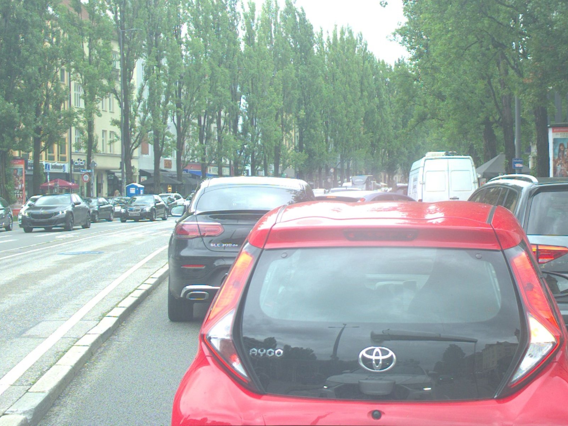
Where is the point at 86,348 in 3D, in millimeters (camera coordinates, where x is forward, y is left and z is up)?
(10612, 1721, -1172)

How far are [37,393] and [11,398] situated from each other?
261 millimetres

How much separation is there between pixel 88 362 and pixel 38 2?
68278 mm

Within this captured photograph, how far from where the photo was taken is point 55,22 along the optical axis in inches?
3139

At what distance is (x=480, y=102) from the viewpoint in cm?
5268

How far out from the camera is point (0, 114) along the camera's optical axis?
74.7 meters

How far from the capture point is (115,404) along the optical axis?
8.49m

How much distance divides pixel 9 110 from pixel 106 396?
215 feet

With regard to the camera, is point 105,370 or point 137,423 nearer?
point 137,423

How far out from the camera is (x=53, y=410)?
8.05 metres

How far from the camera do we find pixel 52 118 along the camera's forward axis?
7998 cm

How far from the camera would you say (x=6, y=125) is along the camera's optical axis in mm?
74642

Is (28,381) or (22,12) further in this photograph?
(22,12)

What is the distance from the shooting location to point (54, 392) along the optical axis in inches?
332

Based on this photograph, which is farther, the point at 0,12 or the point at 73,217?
the point at 0,12

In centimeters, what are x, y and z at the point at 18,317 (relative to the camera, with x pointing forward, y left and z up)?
(1317, 287, -112)

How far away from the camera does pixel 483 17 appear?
124 feet

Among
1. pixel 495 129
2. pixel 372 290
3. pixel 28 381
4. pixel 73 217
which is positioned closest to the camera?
pixel 372 290

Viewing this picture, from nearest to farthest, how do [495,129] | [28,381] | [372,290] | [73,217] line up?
[372,290] < [28,381] < [73,217] < [495,129]

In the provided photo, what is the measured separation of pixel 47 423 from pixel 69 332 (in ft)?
13.1

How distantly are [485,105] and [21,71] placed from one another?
34097 mm

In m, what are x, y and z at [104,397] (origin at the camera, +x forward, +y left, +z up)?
(8.77, 1.30, -1.32)

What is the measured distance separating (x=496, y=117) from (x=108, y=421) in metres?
46.2
